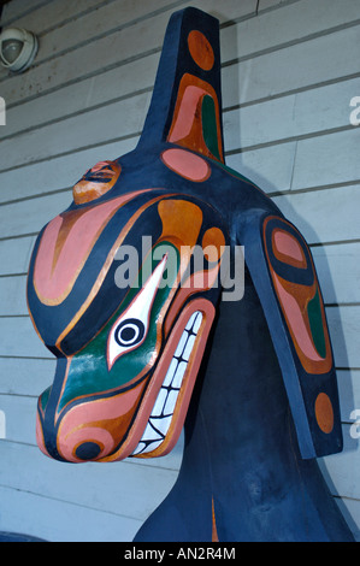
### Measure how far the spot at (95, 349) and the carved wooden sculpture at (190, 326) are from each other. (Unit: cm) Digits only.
27.9

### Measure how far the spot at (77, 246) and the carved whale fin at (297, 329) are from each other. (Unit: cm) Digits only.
62.1

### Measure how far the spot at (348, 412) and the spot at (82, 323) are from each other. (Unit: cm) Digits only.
125.2

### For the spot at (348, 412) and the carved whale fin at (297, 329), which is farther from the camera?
spot at (348, 412)

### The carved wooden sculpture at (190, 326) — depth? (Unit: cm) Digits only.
231.8

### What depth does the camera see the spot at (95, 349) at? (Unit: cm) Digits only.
219.6

